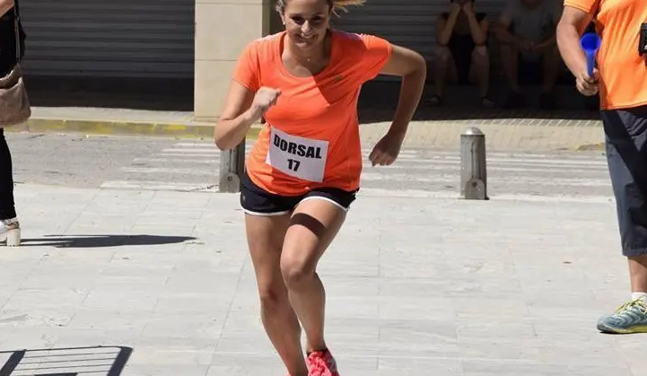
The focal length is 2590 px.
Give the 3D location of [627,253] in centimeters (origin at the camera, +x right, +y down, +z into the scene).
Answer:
(147, 32, 1258)

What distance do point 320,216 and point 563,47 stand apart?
2.80m

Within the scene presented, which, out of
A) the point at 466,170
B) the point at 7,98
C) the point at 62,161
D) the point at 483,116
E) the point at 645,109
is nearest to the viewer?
the point at 645,109

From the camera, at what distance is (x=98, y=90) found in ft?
107

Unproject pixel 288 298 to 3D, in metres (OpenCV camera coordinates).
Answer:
(-0.13, 0.43, 10.00)

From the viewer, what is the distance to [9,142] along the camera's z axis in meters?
26.1

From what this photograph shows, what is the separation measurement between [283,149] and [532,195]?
11.4 m

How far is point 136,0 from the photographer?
34793 mm

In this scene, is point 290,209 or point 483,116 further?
point 483,116

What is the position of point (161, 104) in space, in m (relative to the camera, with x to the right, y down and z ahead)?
(-1.92, -0.99, 30.75)

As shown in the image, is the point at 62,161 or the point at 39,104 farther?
the point at 39,104

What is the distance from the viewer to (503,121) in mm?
28796

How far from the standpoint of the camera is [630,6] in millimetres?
12041

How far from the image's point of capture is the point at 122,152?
83.3ft

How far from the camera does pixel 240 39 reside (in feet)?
92.5

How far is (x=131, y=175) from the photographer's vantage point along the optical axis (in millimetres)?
22533

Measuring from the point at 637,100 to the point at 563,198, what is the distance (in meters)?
8.42

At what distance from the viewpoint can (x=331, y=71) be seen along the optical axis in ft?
32.0

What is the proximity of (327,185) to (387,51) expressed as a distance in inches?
22.4

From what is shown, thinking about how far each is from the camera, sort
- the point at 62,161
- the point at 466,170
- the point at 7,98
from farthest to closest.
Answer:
the point at 62,161, the point at 466,170, the point at 7,98

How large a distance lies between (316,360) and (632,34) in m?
2.92

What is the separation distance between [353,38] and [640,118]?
2.69 m

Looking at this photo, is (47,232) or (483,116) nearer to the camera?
(47,232)
